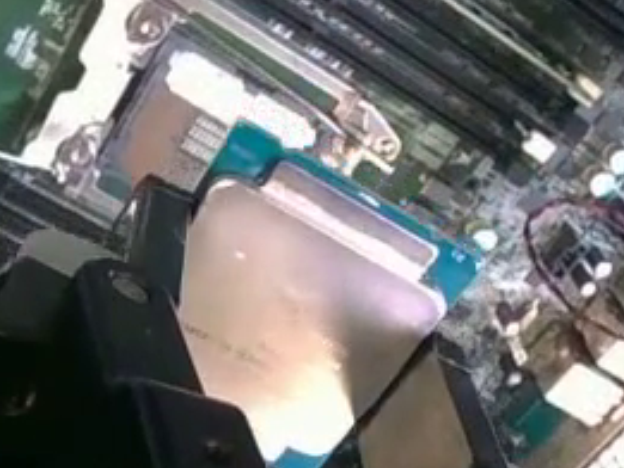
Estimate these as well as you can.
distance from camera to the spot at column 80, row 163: 30.1 cm
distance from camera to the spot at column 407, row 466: 13.9 cm
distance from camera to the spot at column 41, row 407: 10.1 cm
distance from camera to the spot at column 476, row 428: 13.3 cm
